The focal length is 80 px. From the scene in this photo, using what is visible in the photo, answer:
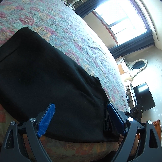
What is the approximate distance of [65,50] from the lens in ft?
0.818

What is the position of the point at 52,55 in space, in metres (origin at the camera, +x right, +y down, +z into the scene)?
(-0.067, -0.061, 0.161)

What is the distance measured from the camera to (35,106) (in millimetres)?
107

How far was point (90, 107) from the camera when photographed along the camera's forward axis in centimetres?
21.1

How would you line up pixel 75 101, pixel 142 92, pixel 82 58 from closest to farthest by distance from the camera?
pixel 75 101, pixel 82 58, pixel 142 92

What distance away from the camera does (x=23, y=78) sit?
0.106m

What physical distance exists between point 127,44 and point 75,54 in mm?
3269

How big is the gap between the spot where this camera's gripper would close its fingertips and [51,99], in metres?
0.059

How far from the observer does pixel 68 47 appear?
0.272 metres

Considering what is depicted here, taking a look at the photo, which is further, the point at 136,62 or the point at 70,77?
the point at 136,62

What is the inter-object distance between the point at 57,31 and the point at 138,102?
85.58 inches

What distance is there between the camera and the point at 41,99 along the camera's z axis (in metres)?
0.122

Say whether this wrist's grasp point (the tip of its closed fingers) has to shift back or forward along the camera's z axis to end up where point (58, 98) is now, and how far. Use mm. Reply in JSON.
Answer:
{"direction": "forward", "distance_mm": 23}

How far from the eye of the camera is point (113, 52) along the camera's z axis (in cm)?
287.7

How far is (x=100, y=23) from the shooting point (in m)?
2.288

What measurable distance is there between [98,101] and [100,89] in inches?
2.10

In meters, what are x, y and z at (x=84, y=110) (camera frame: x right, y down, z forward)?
(0.009, 0.078, 0.191)

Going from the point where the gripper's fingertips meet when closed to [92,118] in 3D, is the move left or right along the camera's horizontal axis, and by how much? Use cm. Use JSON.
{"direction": "right", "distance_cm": 3.5}

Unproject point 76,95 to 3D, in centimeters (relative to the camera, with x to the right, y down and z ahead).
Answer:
(-1.0, 3.6, 19.2)

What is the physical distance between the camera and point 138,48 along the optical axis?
2444 mm

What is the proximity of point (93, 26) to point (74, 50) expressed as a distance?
2.973 m

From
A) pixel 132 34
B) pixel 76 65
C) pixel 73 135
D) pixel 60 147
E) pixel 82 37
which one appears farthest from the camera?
pixel 132 34

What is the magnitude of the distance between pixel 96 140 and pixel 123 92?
81.9 cm

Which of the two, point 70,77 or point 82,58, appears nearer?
point 70,77

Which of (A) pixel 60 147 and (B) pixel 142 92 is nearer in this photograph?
(A) pixel 60 147

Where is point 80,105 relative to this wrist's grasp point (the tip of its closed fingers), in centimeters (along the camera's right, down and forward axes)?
(-0.1, 2.3, 5.9)

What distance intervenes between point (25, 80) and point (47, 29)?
0.749 feet
